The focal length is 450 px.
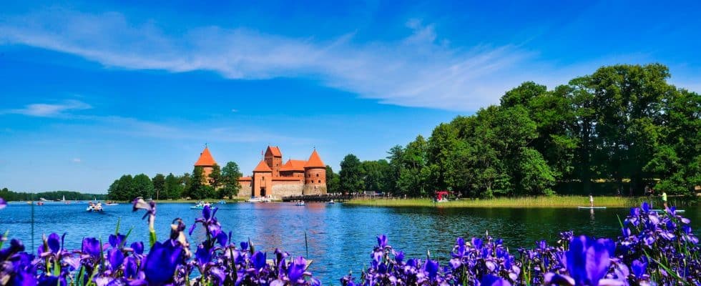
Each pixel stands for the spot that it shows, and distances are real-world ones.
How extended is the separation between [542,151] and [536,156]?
18.3ft

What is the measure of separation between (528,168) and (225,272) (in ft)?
137

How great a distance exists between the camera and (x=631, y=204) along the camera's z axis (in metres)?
34.9

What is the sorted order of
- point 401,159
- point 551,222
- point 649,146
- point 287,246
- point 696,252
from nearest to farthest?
1. point 696,252
2. point 287,246
3. point 551,222
4. point 649,146
5. point 401,159

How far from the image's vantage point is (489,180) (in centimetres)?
4369

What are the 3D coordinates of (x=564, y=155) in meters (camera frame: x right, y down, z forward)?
(20.55, 1.20, 43.53)

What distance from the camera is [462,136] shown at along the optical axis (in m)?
54.7

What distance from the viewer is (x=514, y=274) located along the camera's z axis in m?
3.24

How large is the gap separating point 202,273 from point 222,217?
128 feet

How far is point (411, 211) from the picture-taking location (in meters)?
38.2

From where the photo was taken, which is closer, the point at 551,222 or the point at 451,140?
the point at 551,222

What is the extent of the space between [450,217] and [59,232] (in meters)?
22.3

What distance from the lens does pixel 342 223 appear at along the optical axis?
28844 mm

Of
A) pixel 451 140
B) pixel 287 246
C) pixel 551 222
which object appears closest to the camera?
pixel 287 246

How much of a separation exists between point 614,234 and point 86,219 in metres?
38.0

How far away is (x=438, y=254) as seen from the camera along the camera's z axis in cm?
1376

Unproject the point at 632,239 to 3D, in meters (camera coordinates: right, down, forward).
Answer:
(2.36, 0.80, 3.78)

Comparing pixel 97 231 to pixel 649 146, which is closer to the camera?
pixel 97 231

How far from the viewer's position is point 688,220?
3.78m

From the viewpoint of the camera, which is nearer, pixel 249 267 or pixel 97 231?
pixel 249 267

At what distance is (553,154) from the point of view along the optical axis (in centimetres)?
4372

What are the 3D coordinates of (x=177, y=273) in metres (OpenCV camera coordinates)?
(-0.78, 0.58, 2.02)

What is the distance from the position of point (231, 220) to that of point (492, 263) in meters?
33.7
